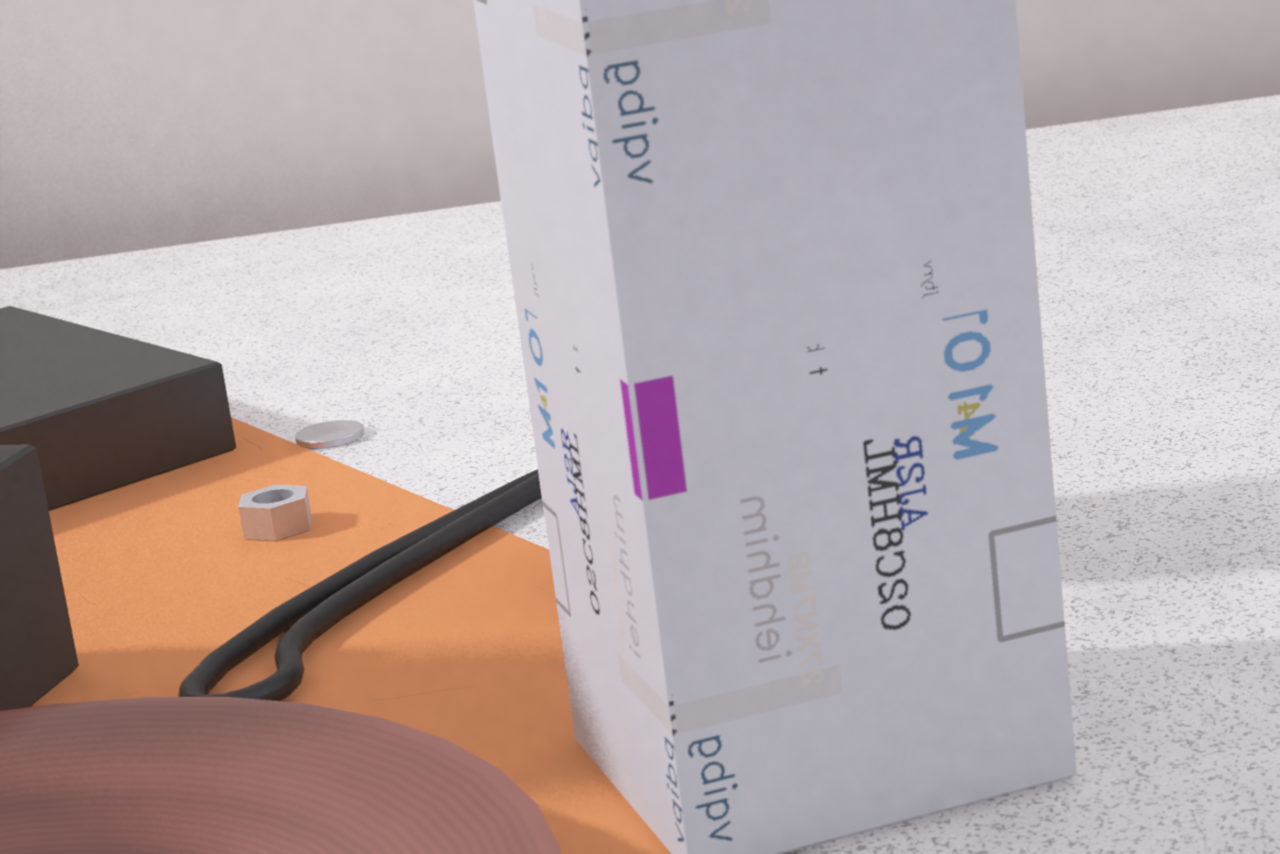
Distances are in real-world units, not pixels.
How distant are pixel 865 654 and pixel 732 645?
2.4 cm

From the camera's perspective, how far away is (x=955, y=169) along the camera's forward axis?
439mm

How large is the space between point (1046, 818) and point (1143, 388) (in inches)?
9.54

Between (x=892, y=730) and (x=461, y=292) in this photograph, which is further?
(x=461, y=292)

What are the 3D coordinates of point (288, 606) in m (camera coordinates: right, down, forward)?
(-0.076, 0.039, 0.592)

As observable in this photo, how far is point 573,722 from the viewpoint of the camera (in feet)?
1.689

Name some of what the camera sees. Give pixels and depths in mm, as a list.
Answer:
- coin (329, 434): 725 mm

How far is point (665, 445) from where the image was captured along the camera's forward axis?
0.435 m

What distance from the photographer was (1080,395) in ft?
2.252

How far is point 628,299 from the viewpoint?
427 millimetres

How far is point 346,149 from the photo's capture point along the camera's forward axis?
1.020 m

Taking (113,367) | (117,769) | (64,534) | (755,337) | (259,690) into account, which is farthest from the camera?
(113,367)

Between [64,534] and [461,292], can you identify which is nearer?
[64,534]

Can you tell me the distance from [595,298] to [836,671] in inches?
2.97

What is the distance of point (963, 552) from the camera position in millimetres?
457

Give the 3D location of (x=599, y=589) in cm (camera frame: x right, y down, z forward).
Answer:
(-0.7, 2.8, 47.5)

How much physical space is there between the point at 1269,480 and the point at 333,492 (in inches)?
9.05

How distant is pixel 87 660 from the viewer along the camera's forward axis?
1.936 ft
